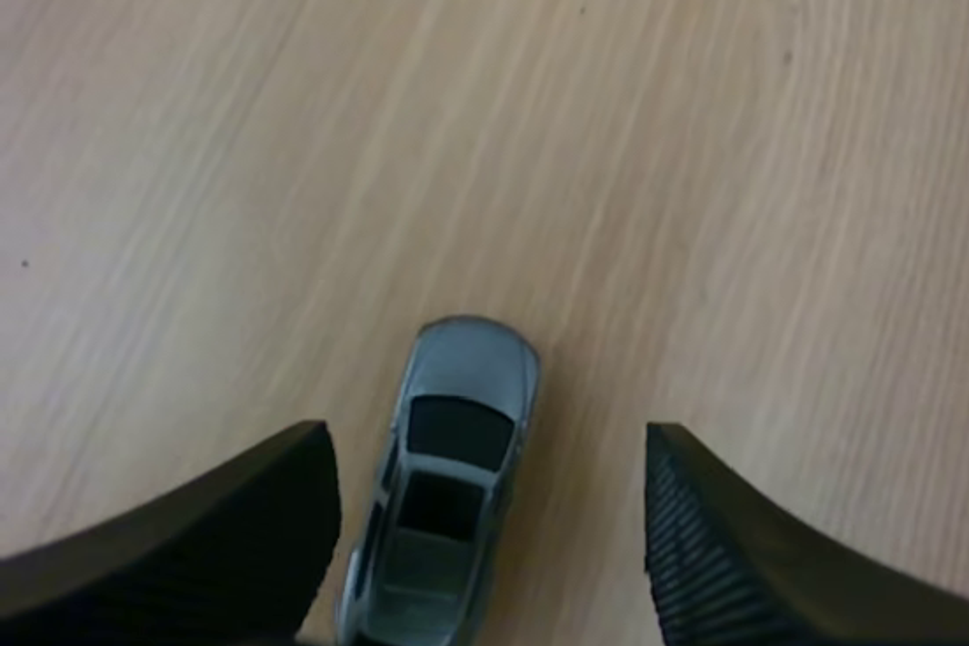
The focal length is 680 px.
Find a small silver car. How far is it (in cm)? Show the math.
Pixel: (442, 511)
Edge pixels: (378, 481), (506, 513)
Size in pixels = √((506 − 378)² + (513 − 481)²) = 132 px
Actual size ≈ 2.4 cm
Distance from the camera = focal length × actual size ÷ size in pixels = 680 × 2.4 ÷ 132 = 12.4 cm
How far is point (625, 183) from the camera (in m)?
0.160
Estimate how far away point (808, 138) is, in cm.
16.8
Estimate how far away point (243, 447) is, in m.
0.140
